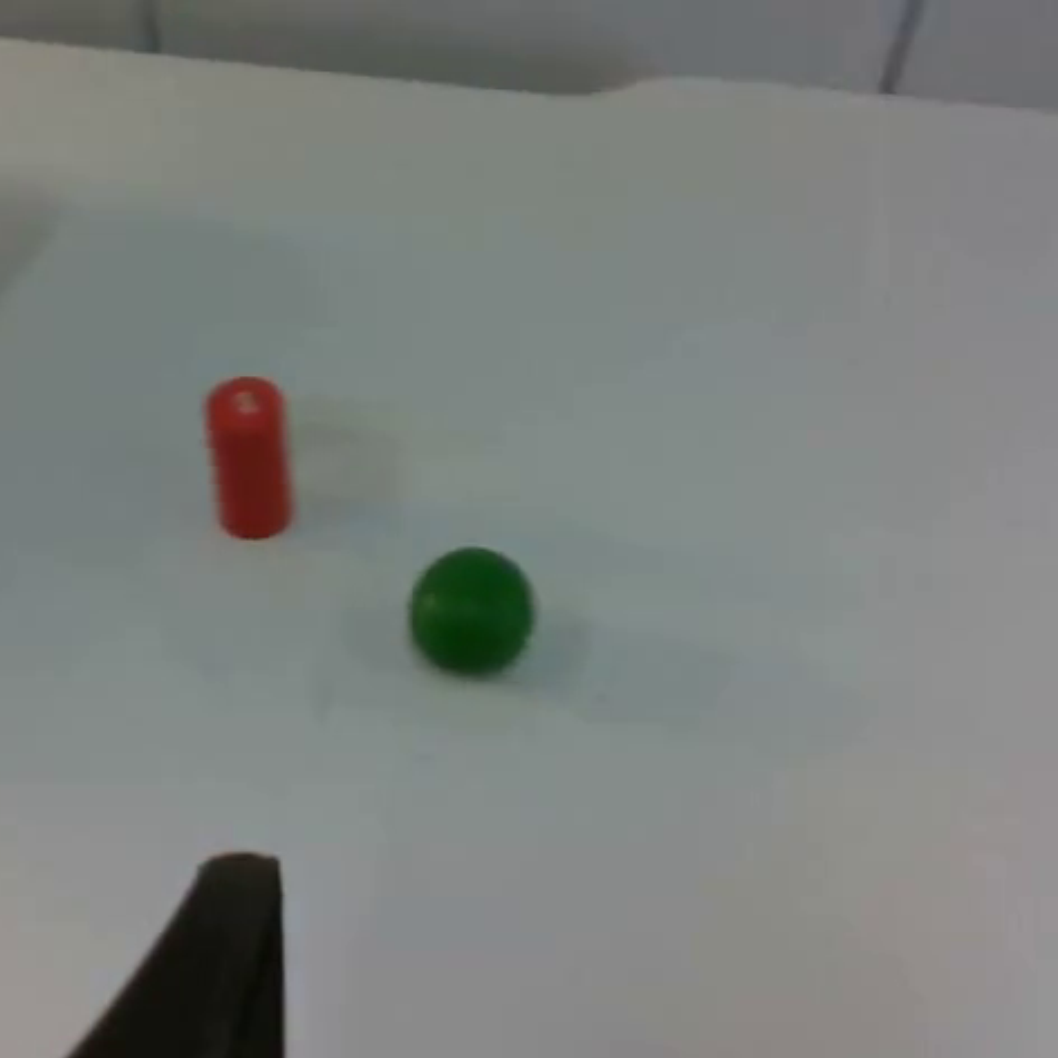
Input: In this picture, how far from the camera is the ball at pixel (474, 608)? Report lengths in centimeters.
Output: 46 cm
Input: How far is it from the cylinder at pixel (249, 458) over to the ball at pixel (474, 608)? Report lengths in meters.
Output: 0.10 m
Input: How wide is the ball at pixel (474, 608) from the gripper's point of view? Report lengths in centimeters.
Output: 4 cm
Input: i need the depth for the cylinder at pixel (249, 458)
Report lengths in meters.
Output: 0.49 m
